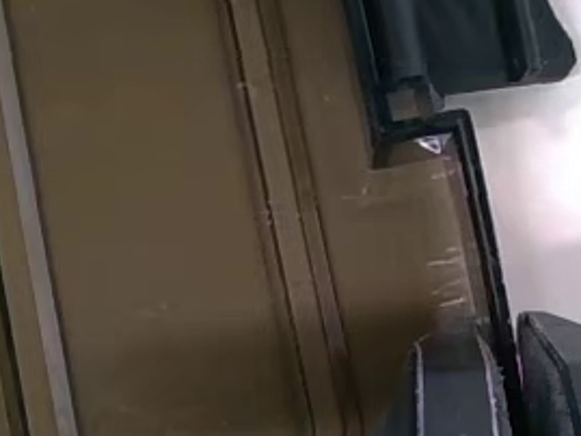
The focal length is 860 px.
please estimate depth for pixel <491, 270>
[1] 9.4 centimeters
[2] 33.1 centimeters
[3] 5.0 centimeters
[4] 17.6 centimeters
[1] 9.4 centimeters
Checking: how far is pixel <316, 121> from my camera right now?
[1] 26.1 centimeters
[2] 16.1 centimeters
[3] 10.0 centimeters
[3] 10.0 centimeters
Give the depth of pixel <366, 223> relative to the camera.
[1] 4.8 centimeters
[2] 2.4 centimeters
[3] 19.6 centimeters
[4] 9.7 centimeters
[4] 9.7 centimeters
